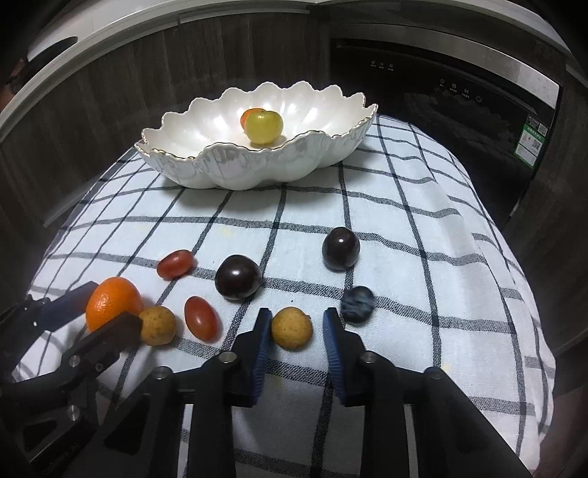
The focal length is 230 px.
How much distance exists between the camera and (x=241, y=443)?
0.082m

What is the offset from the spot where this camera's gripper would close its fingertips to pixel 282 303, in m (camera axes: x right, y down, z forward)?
(-0.010, -0.005, 0.008)

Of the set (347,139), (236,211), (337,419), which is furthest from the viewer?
(236,211)

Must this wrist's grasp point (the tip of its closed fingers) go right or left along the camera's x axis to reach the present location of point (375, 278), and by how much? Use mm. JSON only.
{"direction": "right", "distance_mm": 51}

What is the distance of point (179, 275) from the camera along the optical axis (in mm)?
151

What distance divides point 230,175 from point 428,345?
0.597ft

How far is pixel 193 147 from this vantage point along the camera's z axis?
272mm

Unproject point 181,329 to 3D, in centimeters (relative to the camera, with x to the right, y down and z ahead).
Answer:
(-7.3, 4.8, 12.5)

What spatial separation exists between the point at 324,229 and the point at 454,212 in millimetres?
120

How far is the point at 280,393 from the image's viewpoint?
10.2 centimetres

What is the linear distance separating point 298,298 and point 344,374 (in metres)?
0.075

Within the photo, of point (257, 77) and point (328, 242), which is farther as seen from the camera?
point (257, 77)

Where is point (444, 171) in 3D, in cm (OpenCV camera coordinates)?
(18.5, -10.2, 22.7)

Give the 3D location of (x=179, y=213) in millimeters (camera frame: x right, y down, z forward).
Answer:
(-116, -39, 200)

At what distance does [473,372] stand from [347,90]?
0.668m

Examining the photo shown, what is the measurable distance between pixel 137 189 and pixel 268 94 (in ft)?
0.841

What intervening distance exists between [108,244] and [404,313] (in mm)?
272

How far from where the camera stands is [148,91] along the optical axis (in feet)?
1.159

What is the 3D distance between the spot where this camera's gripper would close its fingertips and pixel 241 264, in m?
0.045

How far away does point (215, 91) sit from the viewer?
450mm

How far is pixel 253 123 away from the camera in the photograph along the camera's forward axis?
23.7cm

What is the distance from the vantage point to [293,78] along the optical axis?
0.522 m

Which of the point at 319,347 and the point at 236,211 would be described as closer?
the point at 319,347

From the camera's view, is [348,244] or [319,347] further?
[348,244]

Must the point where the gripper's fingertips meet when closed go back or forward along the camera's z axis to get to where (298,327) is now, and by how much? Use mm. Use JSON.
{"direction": "back", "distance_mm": 23}

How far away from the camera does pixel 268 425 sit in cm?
9.0

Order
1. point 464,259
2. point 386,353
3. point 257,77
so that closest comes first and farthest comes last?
point 386,353
point 464,259
point 257,77
